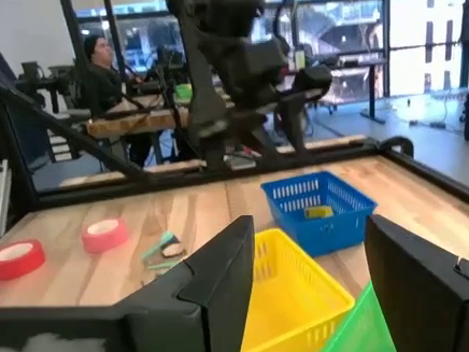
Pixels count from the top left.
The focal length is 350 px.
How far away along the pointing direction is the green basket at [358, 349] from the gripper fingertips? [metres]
Approximately 0.105m
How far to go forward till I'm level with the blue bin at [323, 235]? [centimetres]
Approximately 27.3cm
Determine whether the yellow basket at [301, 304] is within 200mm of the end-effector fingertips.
No
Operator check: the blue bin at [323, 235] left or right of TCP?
Right
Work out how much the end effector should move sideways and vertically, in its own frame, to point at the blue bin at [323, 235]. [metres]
Right by 0.035m, down by 0.160m
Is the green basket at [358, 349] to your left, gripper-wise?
No
